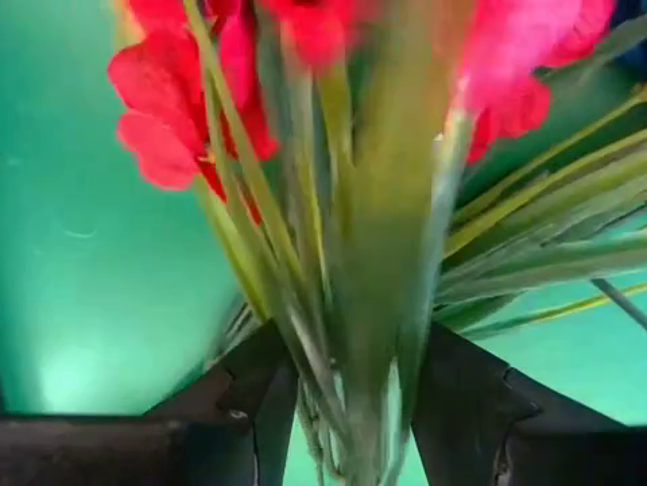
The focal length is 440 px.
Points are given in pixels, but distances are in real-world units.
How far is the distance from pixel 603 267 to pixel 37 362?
0.468 feet

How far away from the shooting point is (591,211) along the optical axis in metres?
0.093

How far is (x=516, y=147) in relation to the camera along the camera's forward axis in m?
0.093

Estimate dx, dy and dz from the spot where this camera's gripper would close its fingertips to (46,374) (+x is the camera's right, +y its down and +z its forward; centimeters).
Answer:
(-8.1, 1.7, 0.7)

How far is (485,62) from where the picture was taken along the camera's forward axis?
0.076 m

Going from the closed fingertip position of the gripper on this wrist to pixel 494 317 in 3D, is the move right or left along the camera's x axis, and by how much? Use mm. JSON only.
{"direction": "right", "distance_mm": 38}

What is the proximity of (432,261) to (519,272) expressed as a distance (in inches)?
0.90

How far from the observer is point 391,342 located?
9.0cm

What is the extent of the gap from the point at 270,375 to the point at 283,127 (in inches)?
1.82

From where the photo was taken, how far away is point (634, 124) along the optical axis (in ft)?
0.296

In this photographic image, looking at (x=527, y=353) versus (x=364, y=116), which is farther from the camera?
(x=527, y=353)

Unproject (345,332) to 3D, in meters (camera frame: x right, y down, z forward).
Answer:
(0.004, 0.019, 0.091)

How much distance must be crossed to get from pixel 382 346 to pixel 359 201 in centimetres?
3.0

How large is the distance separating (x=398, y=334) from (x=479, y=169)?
3.9cm

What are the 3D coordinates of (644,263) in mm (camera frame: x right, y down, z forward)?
(66, 4, 93)

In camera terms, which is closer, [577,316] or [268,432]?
[268,432]

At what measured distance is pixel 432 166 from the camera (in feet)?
0.273

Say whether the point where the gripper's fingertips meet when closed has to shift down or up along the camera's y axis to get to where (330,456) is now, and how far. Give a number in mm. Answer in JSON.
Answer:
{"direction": "down", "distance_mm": 30}

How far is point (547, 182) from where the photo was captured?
0.306 ft

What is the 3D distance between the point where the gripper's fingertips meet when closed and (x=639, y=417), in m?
0.078

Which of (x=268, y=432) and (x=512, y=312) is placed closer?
(x=268, y=432)

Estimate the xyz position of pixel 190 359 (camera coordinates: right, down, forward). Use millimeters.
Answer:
(-35, 30, 111)

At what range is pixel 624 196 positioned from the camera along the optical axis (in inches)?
3.59

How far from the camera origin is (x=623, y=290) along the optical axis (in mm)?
100
